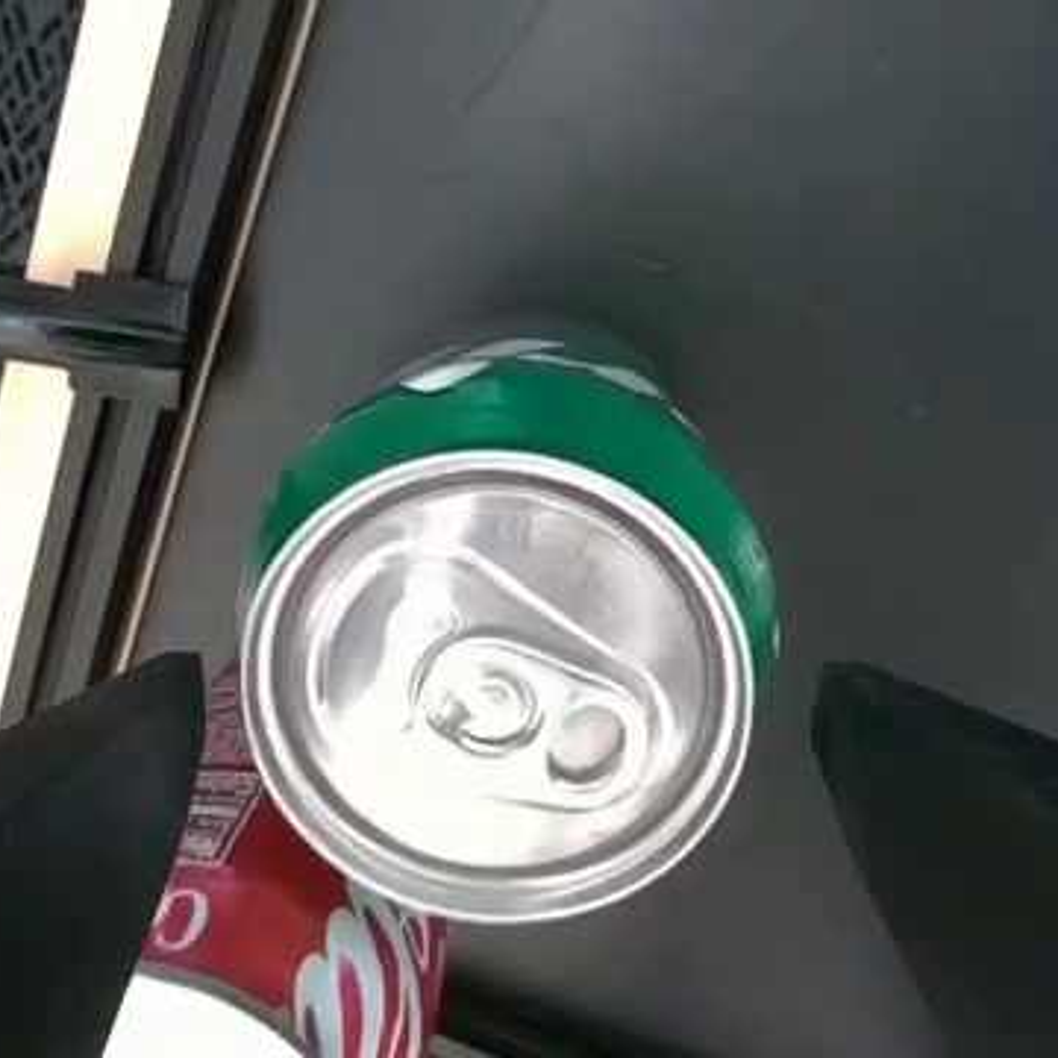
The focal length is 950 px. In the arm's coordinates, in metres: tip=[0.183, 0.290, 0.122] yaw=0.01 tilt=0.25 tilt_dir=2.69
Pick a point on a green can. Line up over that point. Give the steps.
Green can: pixel (509, 636)
Where the gripper would land: (520, 704)
Gap right in the picture: about 0.000 m
Gap up in the picture: about 0.013 m
Picture right, in the arm's axes = (cos(yaw), sin(yaw)) = (cos(0.01), sin(0.01)) = (1.000, 0.010)
Picture up, in the arm's axes = (-sin(yaw), cos(yaw)) = (-0.010, 1.000)
Move = gap right * picture right + gap up * picture up = 0.000 * (1.000, 0.010) + 0.013 * (-0.010, 1.000) = (0.000, 0.013) m
New position = tip + move = (0.183, 0.290) + (0.000, 0.013) = (0.183, 0.303) m
Distance to move = sqrt(0.000^2 + 0.013^2) = 0.013 m
Already lined up (within 0.02 m)? 0.013 < 0.02, so yes
